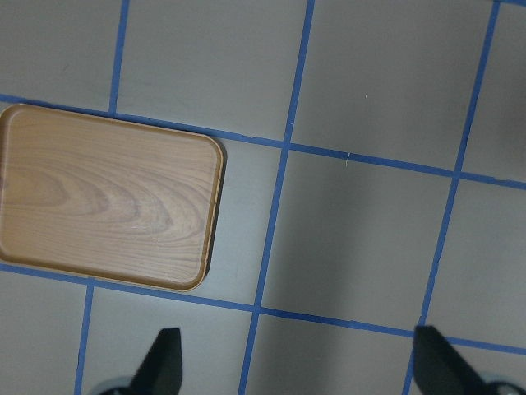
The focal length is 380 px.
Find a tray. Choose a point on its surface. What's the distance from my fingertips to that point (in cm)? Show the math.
Where the fingertips would meet: pixel (294, 335), depth ≈ 16.0 cm
Tray: pixel (110, 199), depth ≈ 53.1 cm
Ahead = object depth − fingertip depth = 53.1 − 16.0 = 37.1 cm
Right of the fingertips ≈ -23.0 cm
Down from the fingertips ≈ -5.5 cm
Distance = √(ahead² + right² + down²) = √(37.1² + (-23.0)² + (-5.5)²) = 44.0 cm
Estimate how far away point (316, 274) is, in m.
0.547
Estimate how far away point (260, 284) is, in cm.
54.9
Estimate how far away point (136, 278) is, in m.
0.544
